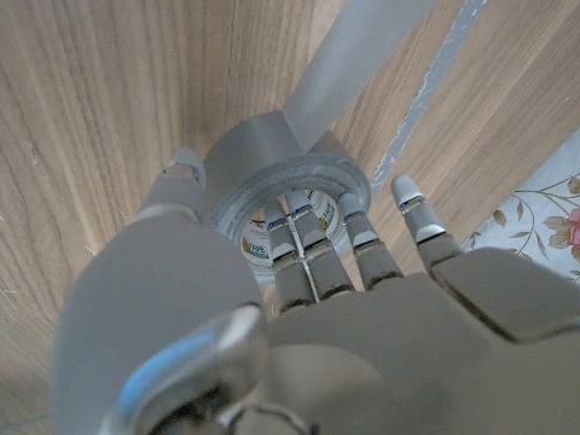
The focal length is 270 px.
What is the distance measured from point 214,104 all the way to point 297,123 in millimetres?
54

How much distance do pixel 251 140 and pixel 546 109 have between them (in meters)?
0.318

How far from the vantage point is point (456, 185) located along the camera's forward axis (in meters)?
0.330

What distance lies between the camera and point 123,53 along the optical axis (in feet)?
0.449

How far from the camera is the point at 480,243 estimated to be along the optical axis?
45.6cm

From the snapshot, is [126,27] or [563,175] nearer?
[126,27]

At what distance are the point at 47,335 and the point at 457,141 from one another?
1.481ft

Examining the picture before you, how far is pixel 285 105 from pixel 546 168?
39.2cm

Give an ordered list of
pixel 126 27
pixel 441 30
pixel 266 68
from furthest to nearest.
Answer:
pixel 441 30 > pixel 266 68 > pixel 126 27

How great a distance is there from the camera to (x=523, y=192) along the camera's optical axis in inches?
15.61

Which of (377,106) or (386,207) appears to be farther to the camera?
(386,207)

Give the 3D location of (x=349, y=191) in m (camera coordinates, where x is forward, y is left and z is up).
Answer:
(0.174, -0.038, 0.015)

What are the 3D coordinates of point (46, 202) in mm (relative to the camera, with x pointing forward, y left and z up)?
(173, 162, 9)

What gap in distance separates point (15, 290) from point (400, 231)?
403mm

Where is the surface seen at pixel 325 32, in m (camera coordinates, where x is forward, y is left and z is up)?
(0.164, -0.021, 0.102)

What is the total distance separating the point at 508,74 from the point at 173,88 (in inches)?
10.58

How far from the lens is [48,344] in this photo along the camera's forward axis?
10.78 inches

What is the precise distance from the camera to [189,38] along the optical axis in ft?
0.466

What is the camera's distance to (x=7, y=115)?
136 millimetres

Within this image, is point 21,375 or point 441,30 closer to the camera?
point 441,30

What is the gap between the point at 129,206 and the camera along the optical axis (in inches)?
7.72

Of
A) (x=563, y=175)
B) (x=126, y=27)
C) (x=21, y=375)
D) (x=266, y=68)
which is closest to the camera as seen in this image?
(x=126, y=27)

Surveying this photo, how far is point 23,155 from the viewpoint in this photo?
0.493 ft
